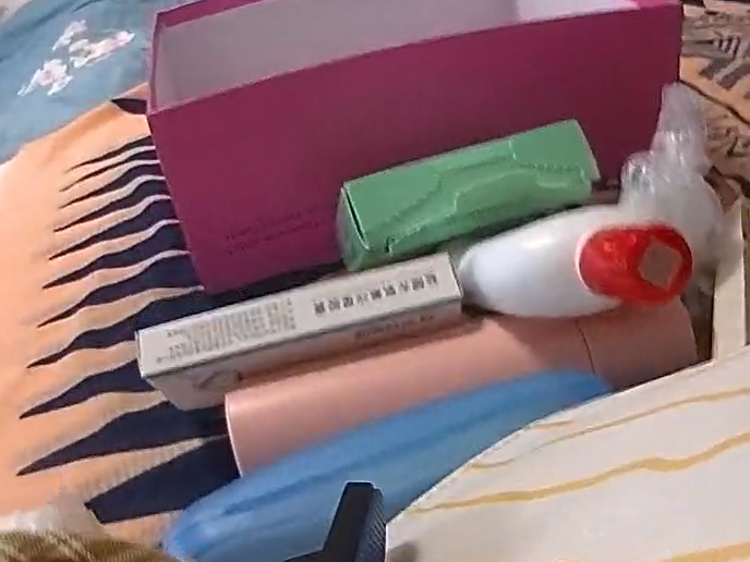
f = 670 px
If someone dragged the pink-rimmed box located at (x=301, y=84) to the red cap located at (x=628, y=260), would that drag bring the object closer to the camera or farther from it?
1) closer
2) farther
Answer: 1
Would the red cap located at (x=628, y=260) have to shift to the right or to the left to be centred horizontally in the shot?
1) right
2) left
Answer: 2
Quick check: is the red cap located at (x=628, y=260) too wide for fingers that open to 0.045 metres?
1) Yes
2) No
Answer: 2
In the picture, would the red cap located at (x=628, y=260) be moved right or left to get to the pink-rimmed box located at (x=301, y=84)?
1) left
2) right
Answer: 1
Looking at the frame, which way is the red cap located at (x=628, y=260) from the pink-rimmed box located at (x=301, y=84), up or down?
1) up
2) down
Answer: 2
